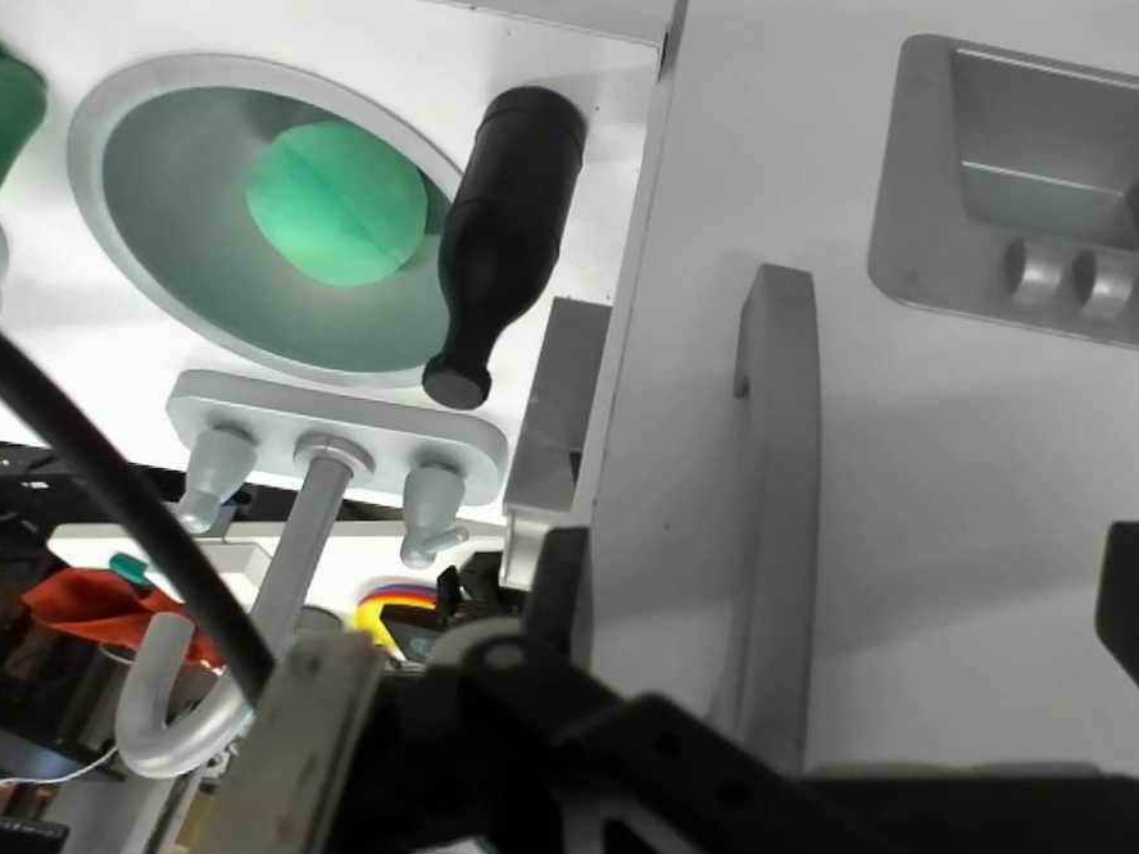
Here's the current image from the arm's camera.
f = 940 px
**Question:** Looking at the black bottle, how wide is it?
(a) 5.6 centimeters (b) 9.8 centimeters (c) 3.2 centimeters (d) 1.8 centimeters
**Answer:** c

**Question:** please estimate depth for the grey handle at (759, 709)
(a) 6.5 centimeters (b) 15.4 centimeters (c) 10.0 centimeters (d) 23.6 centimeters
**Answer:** b

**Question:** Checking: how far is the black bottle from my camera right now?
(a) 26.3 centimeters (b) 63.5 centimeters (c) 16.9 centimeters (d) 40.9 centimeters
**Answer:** a

